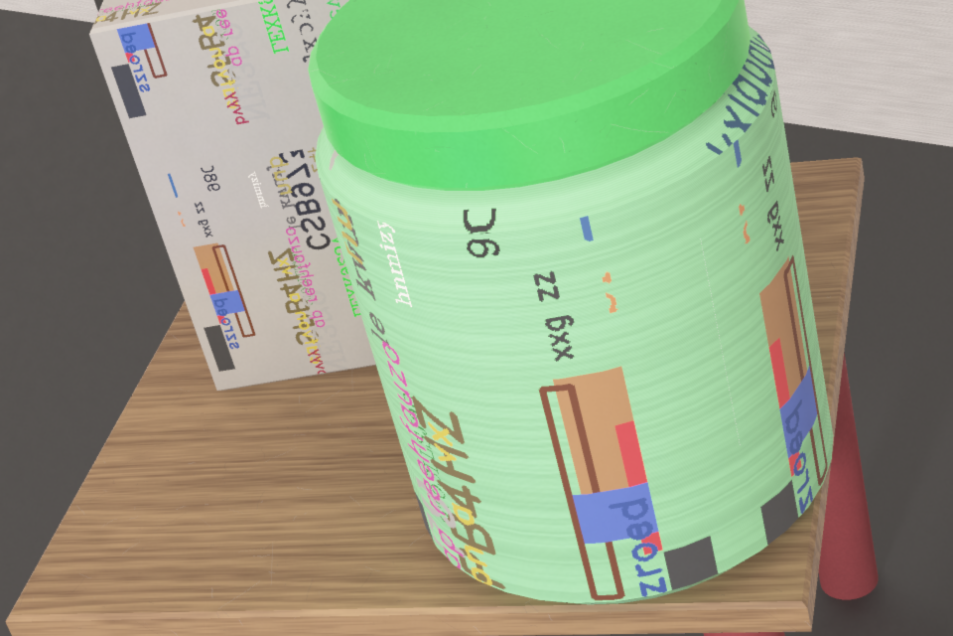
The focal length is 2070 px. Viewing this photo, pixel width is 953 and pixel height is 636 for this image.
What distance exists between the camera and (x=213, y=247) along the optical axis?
1.565 feet

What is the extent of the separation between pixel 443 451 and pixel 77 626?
0.101 meters

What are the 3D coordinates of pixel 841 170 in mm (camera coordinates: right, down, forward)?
(92, -37, 521)

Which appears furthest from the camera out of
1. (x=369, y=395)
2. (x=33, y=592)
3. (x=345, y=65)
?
(x=369, y=395)

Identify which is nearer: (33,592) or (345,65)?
(345,65)

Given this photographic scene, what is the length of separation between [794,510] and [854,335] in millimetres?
286

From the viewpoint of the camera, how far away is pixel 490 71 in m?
0.359

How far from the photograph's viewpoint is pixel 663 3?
0.366 metres

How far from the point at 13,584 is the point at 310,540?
0.842 feet

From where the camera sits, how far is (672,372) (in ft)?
1.221

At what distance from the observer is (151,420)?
1.629 feet

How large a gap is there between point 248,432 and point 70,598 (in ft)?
0.199

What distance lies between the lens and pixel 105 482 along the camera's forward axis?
480mm

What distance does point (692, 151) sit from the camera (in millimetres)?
357

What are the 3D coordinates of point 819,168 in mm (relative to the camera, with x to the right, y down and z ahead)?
(87, -38, 524)

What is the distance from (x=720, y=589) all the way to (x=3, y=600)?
331 mm

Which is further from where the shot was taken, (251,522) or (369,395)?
(369,395)

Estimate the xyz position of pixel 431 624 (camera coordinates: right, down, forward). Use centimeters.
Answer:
(-0.9, 6.2, 42.0)

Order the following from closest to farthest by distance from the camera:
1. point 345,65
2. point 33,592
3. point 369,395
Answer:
point 345,65
point 33,592
point 369,395

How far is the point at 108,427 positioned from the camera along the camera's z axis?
73.5cm

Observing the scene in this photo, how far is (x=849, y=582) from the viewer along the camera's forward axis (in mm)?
577

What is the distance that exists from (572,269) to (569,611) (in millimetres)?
85
